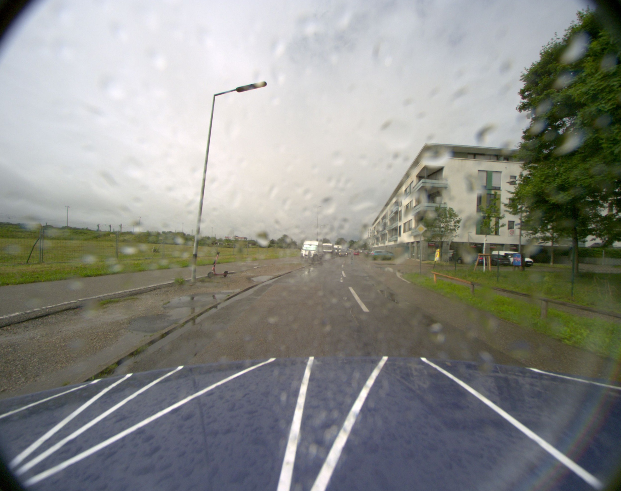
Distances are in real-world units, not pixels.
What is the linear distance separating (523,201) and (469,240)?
21.6 m

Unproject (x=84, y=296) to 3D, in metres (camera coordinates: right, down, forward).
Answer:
(-6.19, 1.32, 5.95)

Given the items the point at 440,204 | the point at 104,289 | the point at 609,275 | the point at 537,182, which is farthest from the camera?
the point at 440,204

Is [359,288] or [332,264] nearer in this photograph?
[359,288]

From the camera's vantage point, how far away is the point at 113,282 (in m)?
7.86

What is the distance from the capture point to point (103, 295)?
6179 millimetres

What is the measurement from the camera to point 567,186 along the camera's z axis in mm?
10016

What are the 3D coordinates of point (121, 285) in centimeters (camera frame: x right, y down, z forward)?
(-647, 129, 741)

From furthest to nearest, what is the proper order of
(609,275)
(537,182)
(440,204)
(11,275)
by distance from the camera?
(440,204) > (609,275) > (537,182) > (11,275)

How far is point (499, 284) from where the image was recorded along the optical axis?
1000 centimetres

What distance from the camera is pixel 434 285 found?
949 centimetres

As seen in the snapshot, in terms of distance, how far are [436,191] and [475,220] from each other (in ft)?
23.7

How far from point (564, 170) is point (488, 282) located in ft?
20.2

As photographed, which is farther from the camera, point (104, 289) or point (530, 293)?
point (530, 293)

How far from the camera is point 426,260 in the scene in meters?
32.9

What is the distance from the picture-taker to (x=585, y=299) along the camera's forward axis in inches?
309

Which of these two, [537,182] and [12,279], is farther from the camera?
[537,182]

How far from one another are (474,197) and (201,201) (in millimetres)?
38710

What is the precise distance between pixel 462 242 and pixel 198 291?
37.5 metres

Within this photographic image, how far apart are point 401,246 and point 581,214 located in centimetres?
3759

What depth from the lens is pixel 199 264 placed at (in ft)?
48.1

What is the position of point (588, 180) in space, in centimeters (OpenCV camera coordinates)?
(1101, -269, 867)

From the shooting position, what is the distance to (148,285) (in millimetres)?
7886
